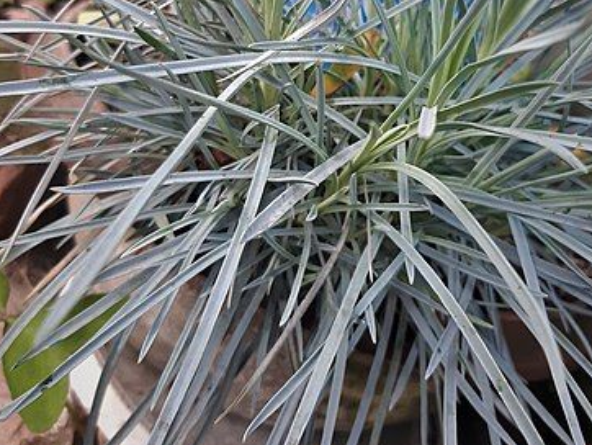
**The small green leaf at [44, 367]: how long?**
5.9 centimetres

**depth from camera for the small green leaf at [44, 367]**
60.0 centimetres

